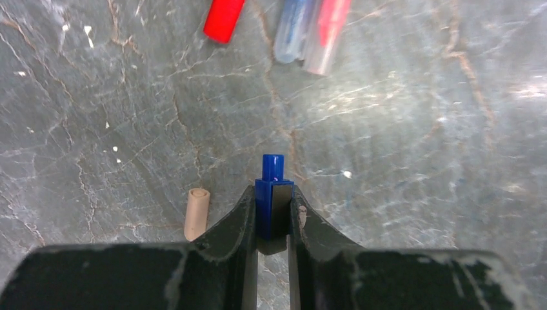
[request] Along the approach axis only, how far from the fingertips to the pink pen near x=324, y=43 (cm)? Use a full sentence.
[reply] Ignoring sideways offset, the pink pen near x=324, y=43 is ahead of the fingertips along the gripper's axis by 3.8 centimetres.
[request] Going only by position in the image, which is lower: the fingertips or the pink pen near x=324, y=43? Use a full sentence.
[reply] The fingertips are lower in the image.
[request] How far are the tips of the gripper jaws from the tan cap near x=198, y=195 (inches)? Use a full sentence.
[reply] From the fingertips, the distance to the tan cap near x=198, y=195 comes to 1.8 inches.
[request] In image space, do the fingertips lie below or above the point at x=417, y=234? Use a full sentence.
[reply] In the photo, the fingertips are above the point at x=417, y=234.
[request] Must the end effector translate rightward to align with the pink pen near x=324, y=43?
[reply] yes
